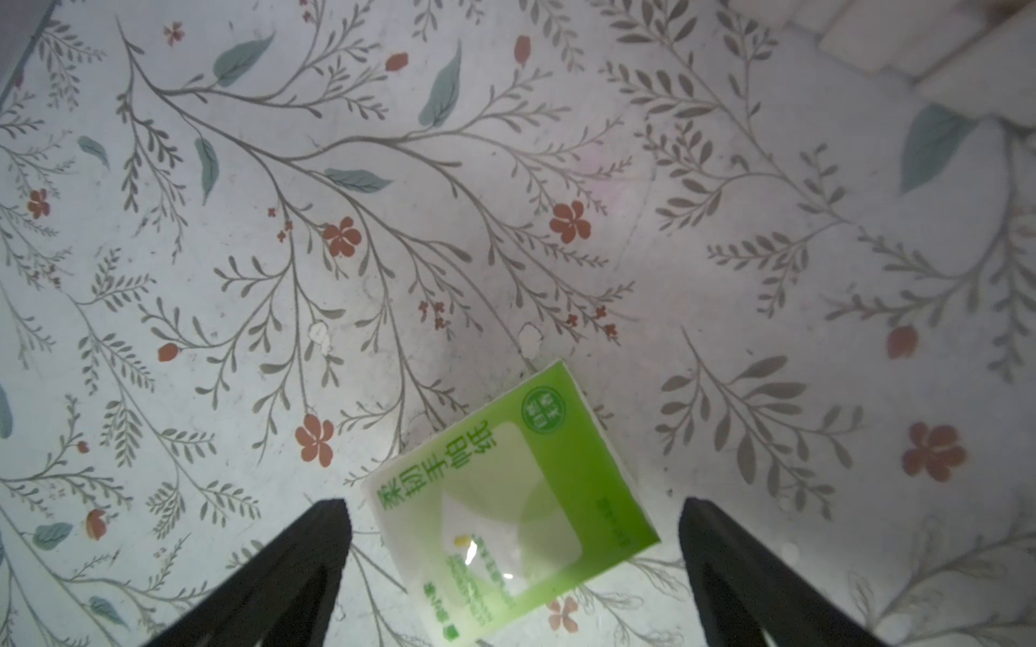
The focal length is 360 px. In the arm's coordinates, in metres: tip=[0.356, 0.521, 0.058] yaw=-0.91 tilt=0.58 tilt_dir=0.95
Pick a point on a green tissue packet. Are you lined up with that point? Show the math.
Green tissue packet: pixel (509, 513)
Where the gripper would land: (521, 509)
Offset right in the picture ≈ -0.003 m
Offset up in the picture ≈ -0.001 m
Picture right, in the arm's axes = (cos(yaw), sin(yaw)) = (cos(-0.91), sin(-0.91)) = (0.614, -0.790)
Picture up, in the arm's axes = (-sin(yaw), cos(yaw)) = (0.790, 0.614)
Move = offset right × picture right + offset up × picture up = -0.003 × (0.614, -0.790) + (-0.001) × (0.790, 0.614) = (-0.003, 0.002) m
New position = tip + move = (0.356, 0.521) + (-0.003, 0.002) = (0.353, 0.523) m
Distance to move = √((-0.003)² + 0.002²) = 0.004 m
Lined up (within 0.02 m)? 0.004 < 0.02, so yes
